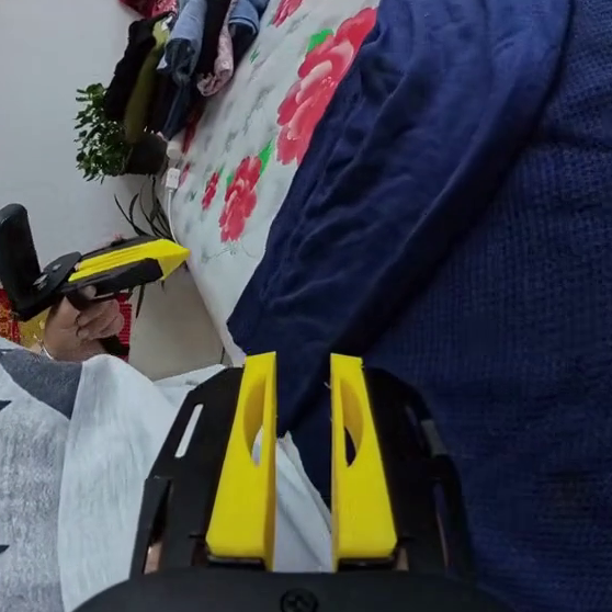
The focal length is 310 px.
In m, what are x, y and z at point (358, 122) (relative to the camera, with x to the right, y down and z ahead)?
(0.038, -0.135, 0.208)

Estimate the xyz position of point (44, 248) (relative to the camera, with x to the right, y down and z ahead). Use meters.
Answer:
(-1.407, -0.390, 1.328)

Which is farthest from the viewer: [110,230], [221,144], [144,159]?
[110,230]

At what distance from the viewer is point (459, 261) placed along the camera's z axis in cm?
13.8

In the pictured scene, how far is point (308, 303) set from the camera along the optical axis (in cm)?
22.1

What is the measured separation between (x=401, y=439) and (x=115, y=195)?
1.67 meters

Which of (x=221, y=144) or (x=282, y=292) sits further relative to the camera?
(x=221, y=144)

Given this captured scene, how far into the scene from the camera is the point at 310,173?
0.818 feet

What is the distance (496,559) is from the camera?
0.09 metres

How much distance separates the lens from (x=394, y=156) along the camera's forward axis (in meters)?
0.18

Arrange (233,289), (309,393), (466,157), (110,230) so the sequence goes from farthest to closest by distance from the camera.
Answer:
1. (110,230)
2. (233,289)
3. (309,393)
4. (466,157)

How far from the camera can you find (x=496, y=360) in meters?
0.12

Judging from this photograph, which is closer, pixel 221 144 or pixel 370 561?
pixel 370 561

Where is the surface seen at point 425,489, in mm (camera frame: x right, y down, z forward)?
(30, 43, 63)

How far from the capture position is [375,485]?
6.5 cm

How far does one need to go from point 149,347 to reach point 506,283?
7.381ft

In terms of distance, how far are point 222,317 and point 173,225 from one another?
1.562 ft

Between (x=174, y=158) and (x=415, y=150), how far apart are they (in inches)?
36.78

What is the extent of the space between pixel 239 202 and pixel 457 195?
316 mm

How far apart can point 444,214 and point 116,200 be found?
161.8 cm

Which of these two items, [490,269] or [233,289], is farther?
[233,289]

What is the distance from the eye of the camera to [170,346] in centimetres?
206.9

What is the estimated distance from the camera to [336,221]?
21.1 centimetres
